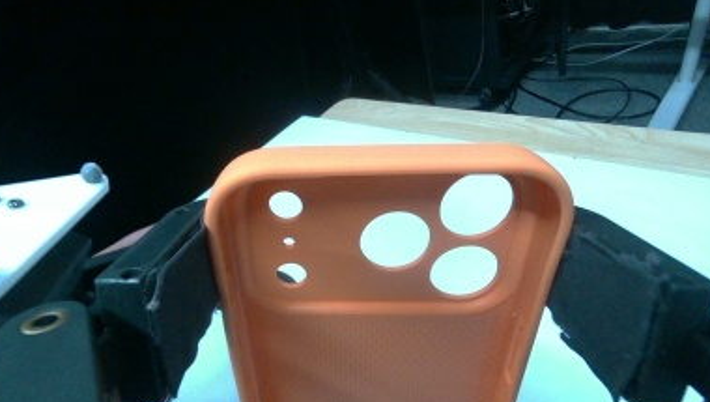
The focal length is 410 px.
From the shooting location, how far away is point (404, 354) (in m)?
0.106

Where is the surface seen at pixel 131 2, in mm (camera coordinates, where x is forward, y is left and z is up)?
(950, 538, 478)

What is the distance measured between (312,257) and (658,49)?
7.026ft

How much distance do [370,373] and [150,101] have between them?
3.648 ft

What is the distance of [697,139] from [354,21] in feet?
4.218

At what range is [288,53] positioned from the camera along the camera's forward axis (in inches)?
55.41

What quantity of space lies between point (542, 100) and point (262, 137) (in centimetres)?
112.2

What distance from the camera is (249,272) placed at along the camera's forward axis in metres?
0.095

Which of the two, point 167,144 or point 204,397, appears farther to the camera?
point 167,144

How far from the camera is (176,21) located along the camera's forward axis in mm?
1056

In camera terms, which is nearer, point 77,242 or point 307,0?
point 77,242

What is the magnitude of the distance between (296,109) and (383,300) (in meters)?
1.467

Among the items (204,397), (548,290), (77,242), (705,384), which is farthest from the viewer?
(204,397)

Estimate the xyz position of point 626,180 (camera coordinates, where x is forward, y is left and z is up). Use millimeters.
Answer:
(367, -239, 18)

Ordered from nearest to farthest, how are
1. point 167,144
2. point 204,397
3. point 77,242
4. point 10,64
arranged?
point 77,242 → point 204,397 → point 10,64 → point 167,144

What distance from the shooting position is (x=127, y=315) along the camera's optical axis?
63mm

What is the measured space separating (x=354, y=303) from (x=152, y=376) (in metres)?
0.047

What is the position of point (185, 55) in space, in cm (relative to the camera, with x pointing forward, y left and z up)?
(109.8, 46.7, 40.2)

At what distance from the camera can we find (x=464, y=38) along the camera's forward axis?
1.551 meters

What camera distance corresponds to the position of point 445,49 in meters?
1.610

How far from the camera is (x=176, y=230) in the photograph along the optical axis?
0.077 m

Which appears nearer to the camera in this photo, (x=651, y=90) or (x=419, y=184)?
(x=419, y=184)

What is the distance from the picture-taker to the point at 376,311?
0.099 m
